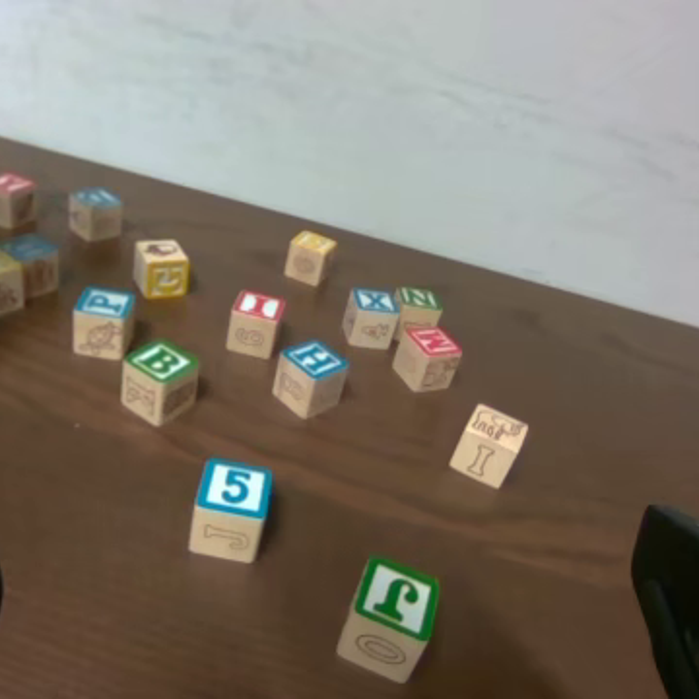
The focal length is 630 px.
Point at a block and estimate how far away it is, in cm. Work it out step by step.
Pixel: (387, 632)
Opposite edges: (353, 605), (430, 636)
Size in pixels = √((430 - 353)² + (636 - 605)²) = 83 px
Real size ≈ 3.1 cm
Distance = focal length × real size / size in pixels = 630 × 3.1 / 83 = 23.5 cm
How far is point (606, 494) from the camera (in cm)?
36.4
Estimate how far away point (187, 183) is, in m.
0.625
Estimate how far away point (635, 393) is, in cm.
46.3
